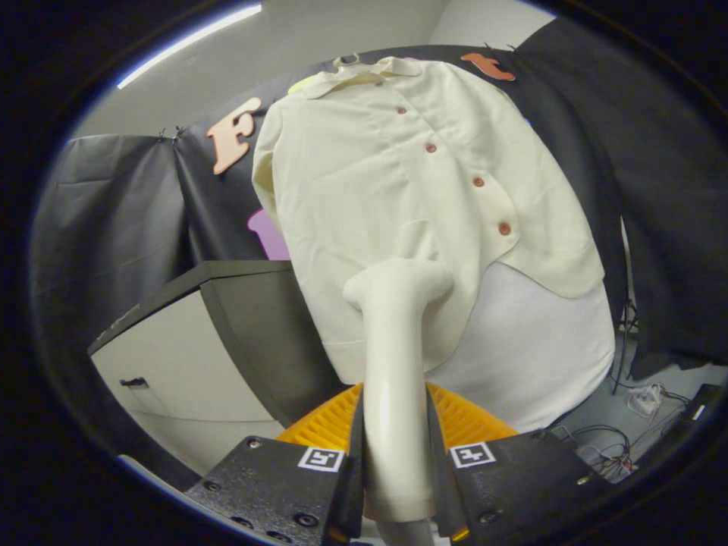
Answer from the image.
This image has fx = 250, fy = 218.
how far apart the shirt at 392,174 and point 316,167 -> 104 mm
depth of point 527,256 -> 253 mm
130 mm: is the shirt at 392,174 farther than that from the camera? -> yes
How far away does the garment steamer at 396,363 sit from the point where this was shot? -> 124 mm
Distance of the garment steamer at 396,363 relative to point 347,161? -> 289 mm
Estimate the true distance between point 347,127 and point 229,140. -> 689 mm
Is point 347,127 more remote from the camera than point 229,140? -> no
